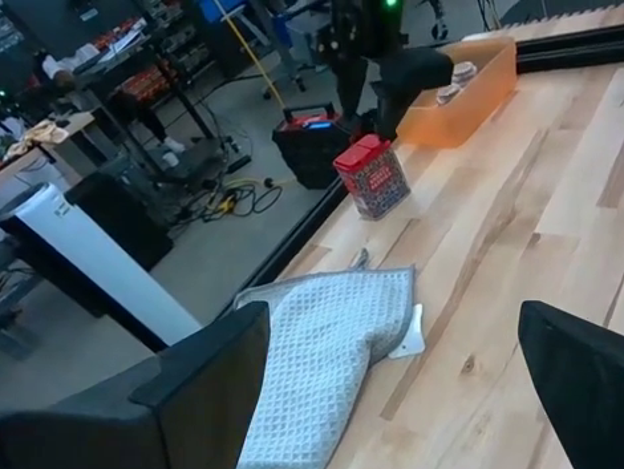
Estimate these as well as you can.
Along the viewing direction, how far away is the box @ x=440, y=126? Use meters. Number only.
0.578

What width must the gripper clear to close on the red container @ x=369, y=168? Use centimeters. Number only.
7.1

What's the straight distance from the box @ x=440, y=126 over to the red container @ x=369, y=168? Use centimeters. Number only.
13.6

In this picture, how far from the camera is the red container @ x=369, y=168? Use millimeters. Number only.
511

